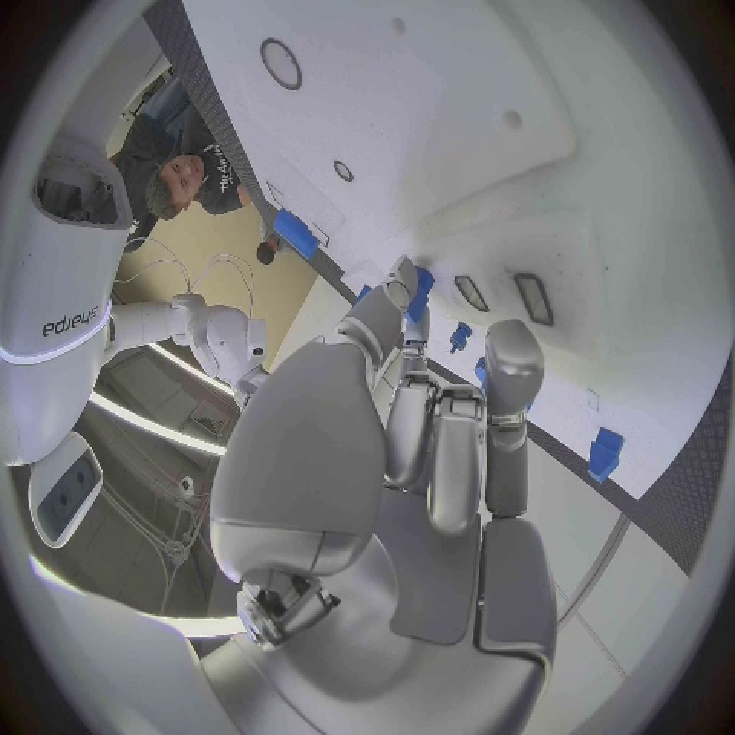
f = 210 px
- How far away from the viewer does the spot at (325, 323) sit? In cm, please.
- 139.7 centimetres
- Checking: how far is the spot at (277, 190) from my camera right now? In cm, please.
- 13.2 centimetres
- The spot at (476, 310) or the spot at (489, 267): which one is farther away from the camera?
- The spot at (476, 310)
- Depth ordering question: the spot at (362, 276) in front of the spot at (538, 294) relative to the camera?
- No
